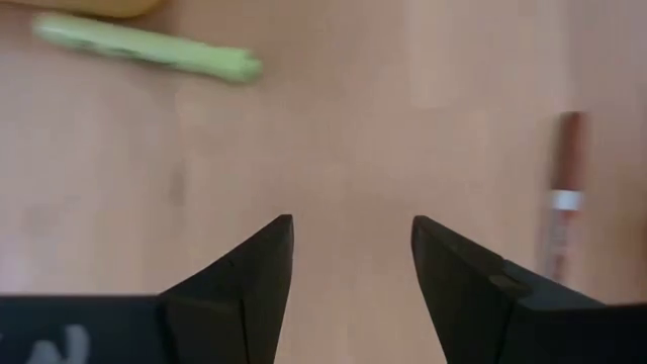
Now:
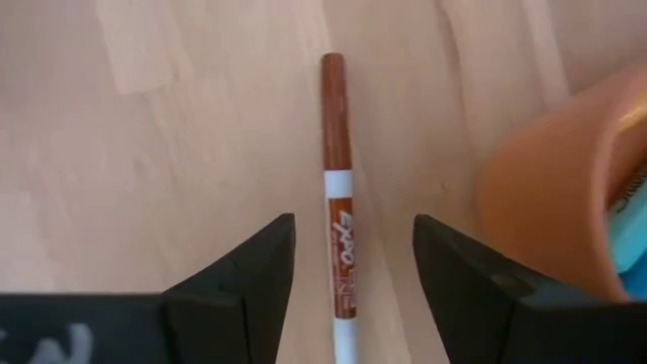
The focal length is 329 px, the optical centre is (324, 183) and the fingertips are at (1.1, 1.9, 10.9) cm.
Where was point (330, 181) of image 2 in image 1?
[562, 197]
